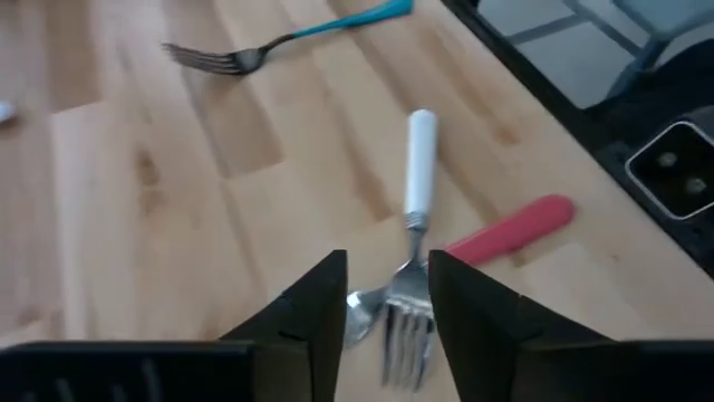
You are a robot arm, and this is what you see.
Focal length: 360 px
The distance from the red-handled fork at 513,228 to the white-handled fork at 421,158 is 0.067 meters.
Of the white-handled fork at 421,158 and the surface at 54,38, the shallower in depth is the white-handled fork at 421,158.
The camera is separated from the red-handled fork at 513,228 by 0.201 meters.
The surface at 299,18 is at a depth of 0.297 meters.
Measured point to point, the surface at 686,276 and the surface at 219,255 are 0.253 meters apart.
